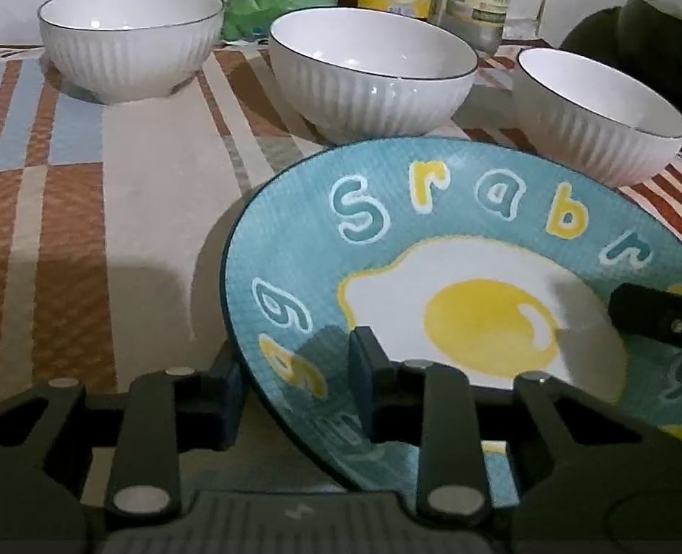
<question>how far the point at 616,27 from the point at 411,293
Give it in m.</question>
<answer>The point at 411,293 lies at a distance from the point at 616,27 of about 0.515 metres.</answer>
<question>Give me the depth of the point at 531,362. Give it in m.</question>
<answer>The point at 531,362 has a depth from the camera of 0.192 metres.</answer>
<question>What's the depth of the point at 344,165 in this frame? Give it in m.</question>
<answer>From the viewpoint of this photo, the point at 344,165 is 0.225 metres away.</answer>
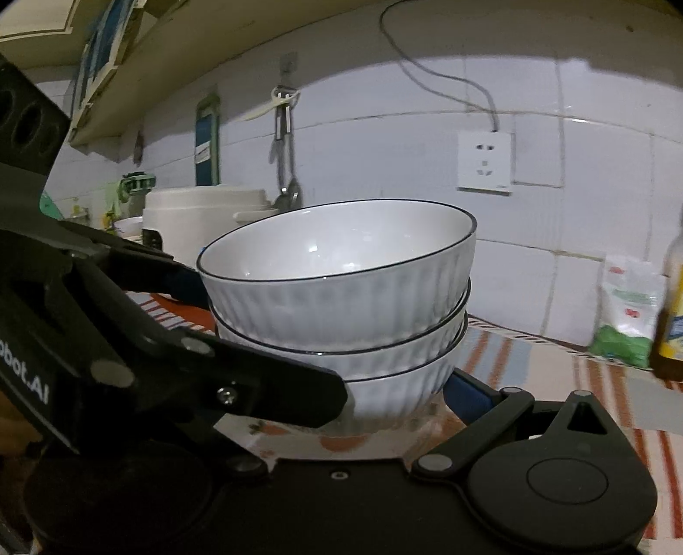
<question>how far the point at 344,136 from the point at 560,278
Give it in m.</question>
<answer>The point at 560,278 lies at a distance from the point at 344,136 of about 0.448 metres.</answer>
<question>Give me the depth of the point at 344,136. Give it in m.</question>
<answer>The point at 344,136 has a depth from the camera of 0.569 metres.</answer>
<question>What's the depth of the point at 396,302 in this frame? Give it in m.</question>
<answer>From the viewpoint of this photo, the point at 396,302 is 0.083 metres away.</answer>
